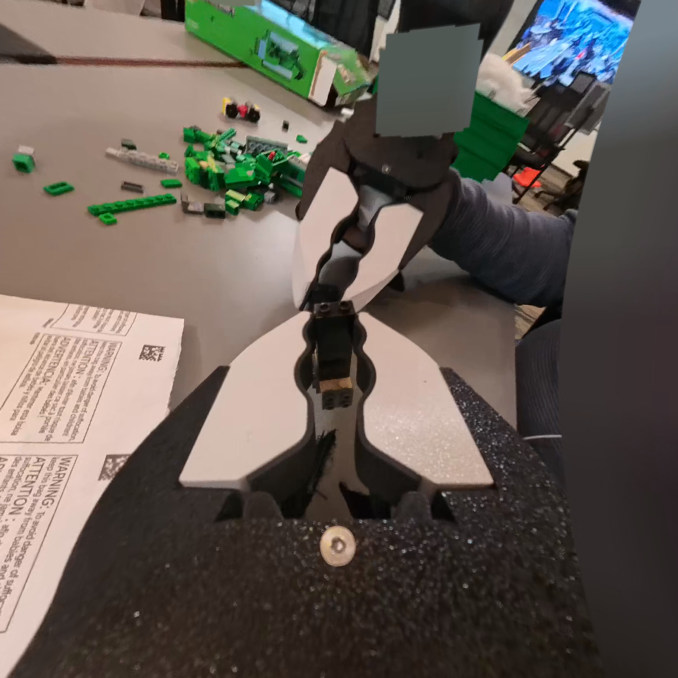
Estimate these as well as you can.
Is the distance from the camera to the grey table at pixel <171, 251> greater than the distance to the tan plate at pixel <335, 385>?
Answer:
Yep
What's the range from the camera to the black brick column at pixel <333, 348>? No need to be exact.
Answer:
133 mm
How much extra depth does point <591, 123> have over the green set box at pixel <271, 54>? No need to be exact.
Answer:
1960 mm
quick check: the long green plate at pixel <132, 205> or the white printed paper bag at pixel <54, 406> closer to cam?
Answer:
The white printed paper bag
